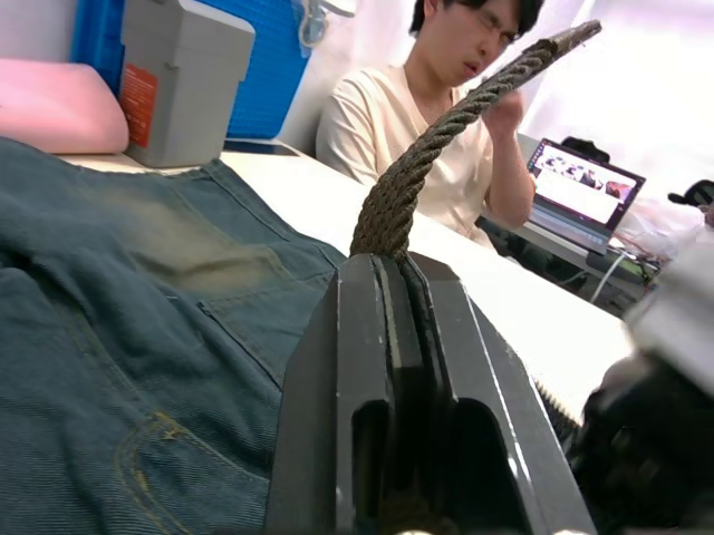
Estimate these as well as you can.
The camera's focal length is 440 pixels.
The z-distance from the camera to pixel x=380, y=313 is 7 centimetres.
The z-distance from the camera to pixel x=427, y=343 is 6 centimetres.
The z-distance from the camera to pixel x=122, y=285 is 28 centimetres.
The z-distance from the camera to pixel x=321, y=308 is 7 centimetres.
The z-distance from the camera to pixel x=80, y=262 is 27 centimetres.
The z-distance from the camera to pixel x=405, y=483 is 6 centimetres.
